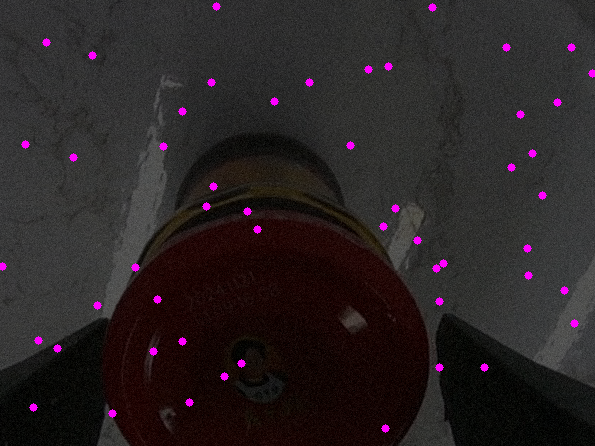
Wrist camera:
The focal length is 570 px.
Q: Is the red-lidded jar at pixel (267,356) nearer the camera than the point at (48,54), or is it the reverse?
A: red-lidded jar at pixel (267,356)
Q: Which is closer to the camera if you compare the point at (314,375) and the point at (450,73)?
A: point at (314,375)
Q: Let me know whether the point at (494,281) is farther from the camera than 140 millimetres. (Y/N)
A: Y
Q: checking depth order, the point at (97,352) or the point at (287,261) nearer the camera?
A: point at (287,261)
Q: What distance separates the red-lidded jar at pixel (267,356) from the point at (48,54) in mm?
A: 167
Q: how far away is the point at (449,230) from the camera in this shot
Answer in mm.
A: 249
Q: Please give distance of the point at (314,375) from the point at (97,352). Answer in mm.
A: 54
